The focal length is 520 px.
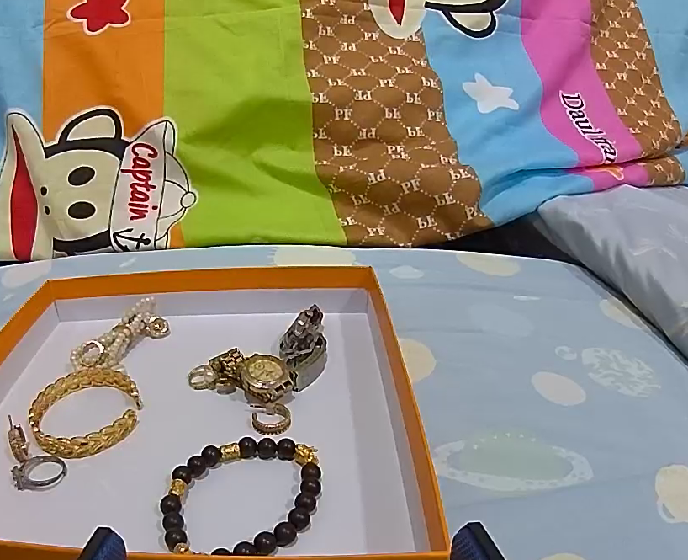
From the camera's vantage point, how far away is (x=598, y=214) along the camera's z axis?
17.27 inches

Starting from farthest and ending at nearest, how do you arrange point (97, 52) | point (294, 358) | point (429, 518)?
point (97, 52) → point (294, 358) → point (429, 518)

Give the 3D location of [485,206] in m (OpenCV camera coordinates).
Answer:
(0.133, -0.073, 0.479)

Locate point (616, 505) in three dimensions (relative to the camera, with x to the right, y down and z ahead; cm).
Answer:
(11.7, 8.6, 18.2)

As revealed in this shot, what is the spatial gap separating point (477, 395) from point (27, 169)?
0.464 m

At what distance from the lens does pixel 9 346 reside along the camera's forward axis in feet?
0.803

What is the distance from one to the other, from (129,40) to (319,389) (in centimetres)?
45.5

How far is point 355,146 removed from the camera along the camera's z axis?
20.70 inches

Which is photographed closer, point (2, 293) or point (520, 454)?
point (520, 454)

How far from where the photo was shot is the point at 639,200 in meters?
0.492

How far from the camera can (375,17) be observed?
0.555 m

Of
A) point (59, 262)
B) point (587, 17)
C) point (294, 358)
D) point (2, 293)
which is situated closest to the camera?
point (294, 358)

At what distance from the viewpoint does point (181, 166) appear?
50.2cm

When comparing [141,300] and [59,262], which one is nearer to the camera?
[141,300]

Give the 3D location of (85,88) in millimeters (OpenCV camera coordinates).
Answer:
(-258, -215, 474)

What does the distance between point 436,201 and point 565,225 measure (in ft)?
0.392

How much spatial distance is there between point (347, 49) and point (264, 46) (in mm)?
91

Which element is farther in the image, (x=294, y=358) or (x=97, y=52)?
(x=97, y=52)

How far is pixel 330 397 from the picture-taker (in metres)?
0.244

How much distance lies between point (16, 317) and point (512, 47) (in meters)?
0.604

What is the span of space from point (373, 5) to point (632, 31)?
0.402 meters

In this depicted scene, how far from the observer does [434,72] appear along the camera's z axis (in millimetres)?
550

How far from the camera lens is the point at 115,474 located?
19.0 cm
